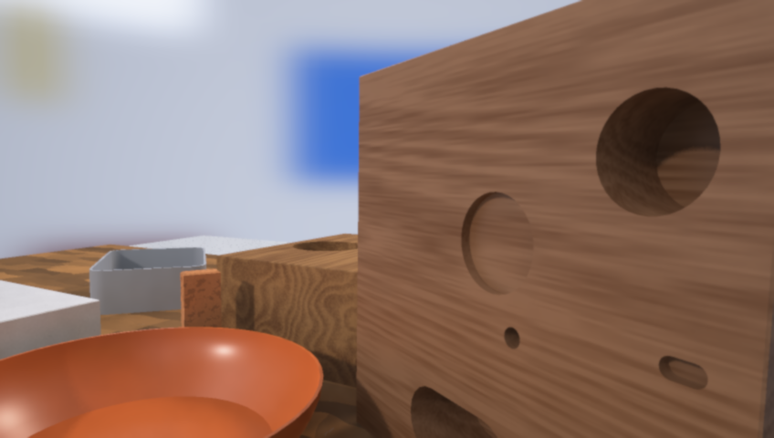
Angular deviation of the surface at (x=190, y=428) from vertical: 90 degrees
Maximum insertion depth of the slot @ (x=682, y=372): 0.003 m
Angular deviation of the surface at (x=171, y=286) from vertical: 0 degrees
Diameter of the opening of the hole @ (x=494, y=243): 0.028 m
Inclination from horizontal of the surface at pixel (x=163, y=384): 46 degrees
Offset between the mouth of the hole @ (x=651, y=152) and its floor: 0.022 m
